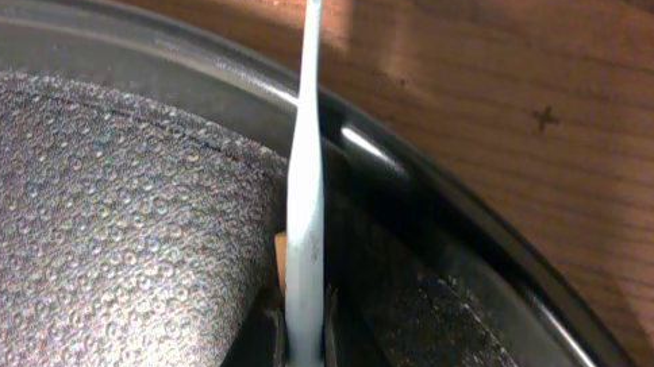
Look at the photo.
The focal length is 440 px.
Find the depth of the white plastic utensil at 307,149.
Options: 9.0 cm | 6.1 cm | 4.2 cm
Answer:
9.0 cm
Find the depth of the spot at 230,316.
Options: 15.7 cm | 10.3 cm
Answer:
10.3 cm
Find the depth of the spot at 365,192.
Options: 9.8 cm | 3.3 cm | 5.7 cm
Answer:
9.8 cm
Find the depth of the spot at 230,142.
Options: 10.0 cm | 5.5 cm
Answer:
10.0 cm
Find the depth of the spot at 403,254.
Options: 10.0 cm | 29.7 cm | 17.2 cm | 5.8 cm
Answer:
10.0 cm
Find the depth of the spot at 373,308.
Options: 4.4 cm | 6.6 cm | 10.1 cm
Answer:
10.1 cm
